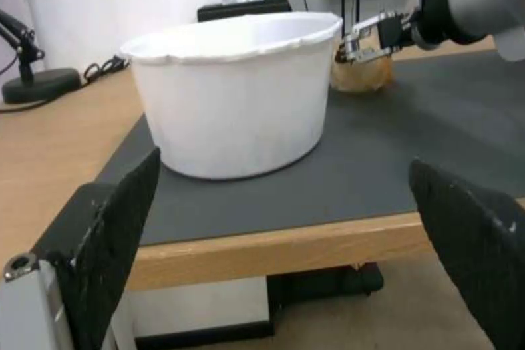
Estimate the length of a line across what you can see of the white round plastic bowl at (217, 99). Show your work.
True size ≈ 18.5 cm
Edge pixels: (145, 111), (328, 83)
Size in pixels = √((328 - 145)² + (111 - 83)²) = 185 px
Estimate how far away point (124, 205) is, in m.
0.104
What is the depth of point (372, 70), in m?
0.465
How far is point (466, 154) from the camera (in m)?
0.320
